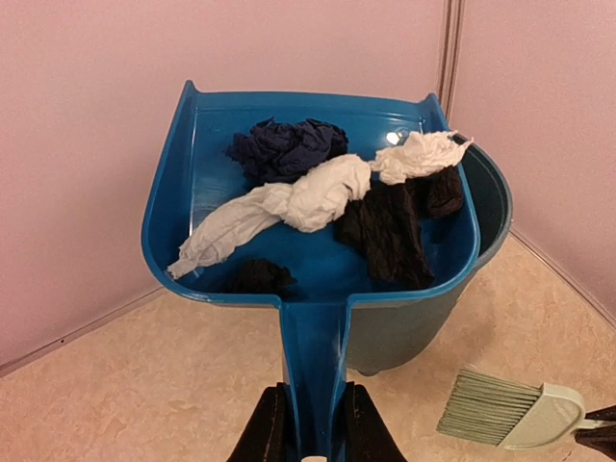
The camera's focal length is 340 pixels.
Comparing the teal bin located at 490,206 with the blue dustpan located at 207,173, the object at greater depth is the teal bin.
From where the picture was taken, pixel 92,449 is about 36.8 cm away.
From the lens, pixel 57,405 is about 41.0 cm away.
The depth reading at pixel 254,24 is 40.4 cm.
